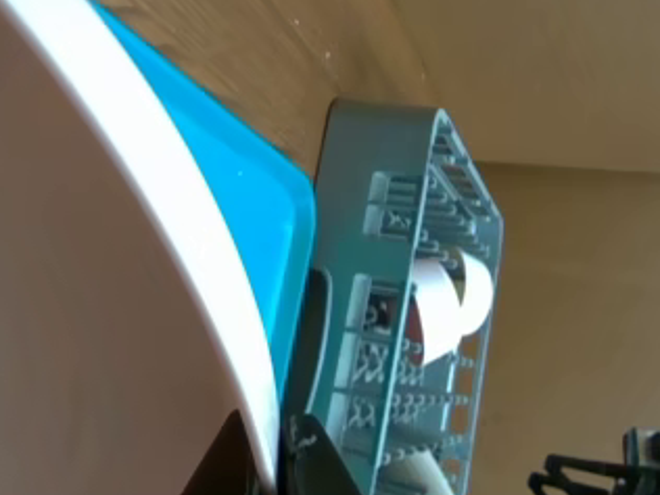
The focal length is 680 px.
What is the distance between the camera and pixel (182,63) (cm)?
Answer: 41.9 cm.
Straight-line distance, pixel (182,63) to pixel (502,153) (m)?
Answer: 0.863 m.
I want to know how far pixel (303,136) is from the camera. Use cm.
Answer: 59.8 cm.
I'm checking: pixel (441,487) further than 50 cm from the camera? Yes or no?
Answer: Yes.
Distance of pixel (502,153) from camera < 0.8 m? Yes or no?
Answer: No.
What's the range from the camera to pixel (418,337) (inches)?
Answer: 27.0 in.
